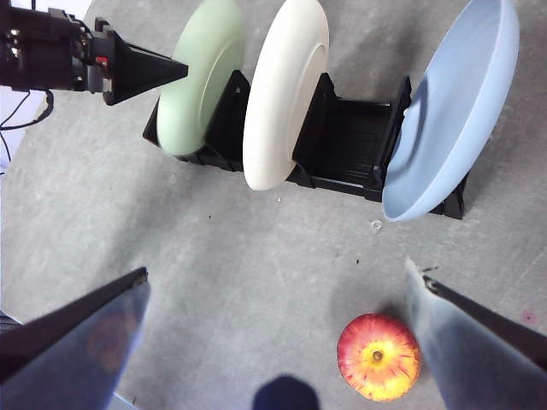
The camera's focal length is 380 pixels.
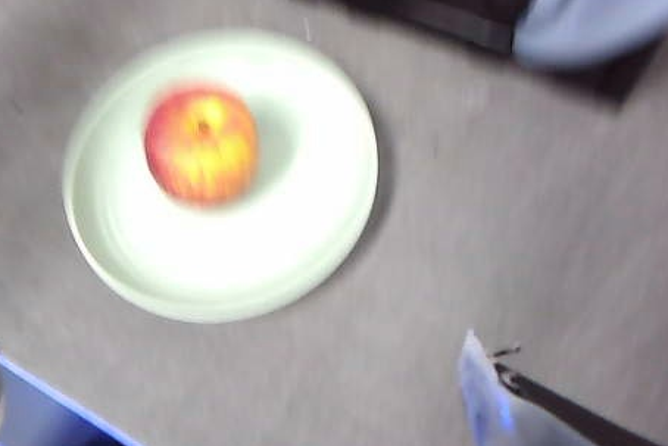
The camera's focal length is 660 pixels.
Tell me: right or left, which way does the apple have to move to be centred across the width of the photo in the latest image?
Right.
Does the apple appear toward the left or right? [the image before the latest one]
Right.
